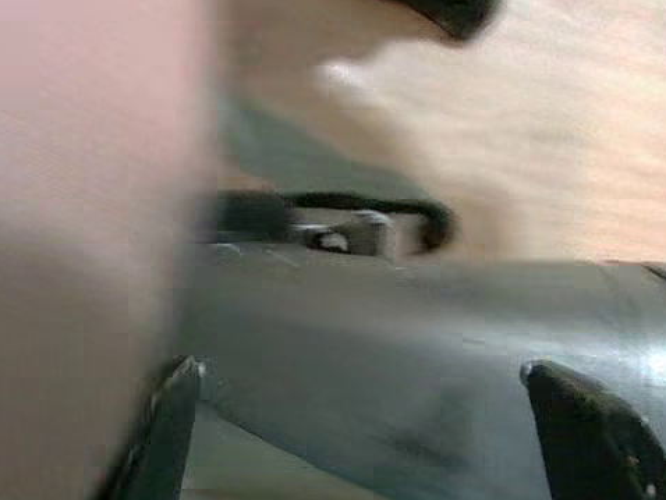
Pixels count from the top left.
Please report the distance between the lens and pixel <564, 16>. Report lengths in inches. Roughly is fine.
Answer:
22
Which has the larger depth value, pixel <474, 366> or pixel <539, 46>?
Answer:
pixel <539, 46>
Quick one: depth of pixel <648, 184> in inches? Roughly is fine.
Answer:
24
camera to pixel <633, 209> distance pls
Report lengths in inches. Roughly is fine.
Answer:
24
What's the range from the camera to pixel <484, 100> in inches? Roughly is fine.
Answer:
22
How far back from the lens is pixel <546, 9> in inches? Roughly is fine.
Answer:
22
